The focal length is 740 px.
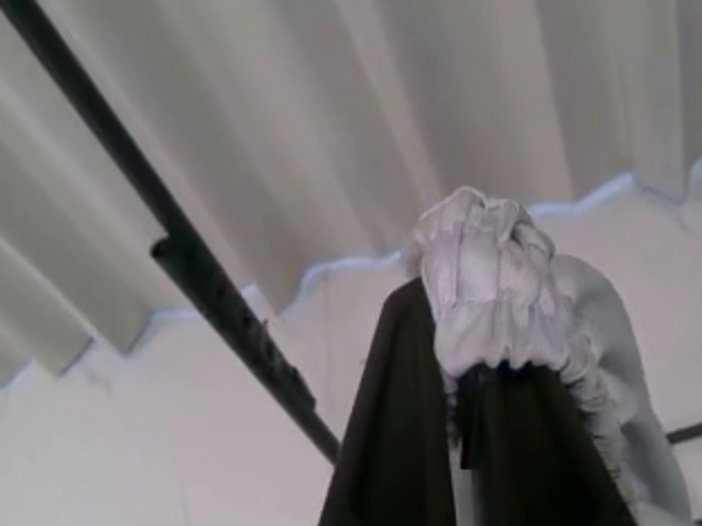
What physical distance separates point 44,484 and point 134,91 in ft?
2.673

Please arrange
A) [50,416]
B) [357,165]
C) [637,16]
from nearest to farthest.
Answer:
[637,16]
[357,165]
[50,416]

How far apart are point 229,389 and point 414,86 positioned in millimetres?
692

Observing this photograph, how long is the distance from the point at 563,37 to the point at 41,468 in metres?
1.302

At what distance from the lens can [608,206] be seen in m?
1.447

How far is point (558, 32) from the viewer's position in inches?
47.88

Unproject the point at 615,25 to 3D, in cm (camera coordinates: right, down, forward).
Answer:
(43.8, -39.1, 122.0)

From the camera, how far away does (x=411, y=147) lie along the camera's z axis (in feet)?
4.403

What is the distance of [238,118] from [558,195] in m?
0.637

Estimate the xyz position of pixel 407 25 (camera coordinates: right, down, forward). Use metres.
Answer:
(0.092, -0.374, 1.186)

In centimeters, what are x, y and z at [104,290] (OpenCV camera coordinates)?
(-52.1, 6.0, 158.4)

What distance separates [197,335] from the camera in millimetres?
1608

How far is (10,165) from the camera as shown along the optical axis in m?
1.360

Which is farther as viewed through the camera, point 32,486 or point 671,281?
point 32,486

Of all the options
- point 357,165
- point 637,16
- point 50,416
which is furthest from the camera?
point 50,416

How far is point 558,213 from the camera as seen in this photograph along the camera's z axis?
147.8 cm

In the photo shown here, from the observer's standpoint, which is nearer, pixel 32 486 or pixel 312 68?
pixel 312 68

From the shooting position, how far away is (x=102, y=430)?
151.9cm

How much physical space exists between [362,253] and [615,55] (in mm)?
620

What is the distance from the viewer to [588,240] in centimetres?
140.9

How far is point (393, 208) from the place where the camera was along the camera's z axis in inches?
58.12

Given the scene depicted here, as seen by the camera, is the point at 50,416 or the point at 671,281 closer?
the point at 671,281

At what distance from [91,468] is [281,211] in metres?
0.643
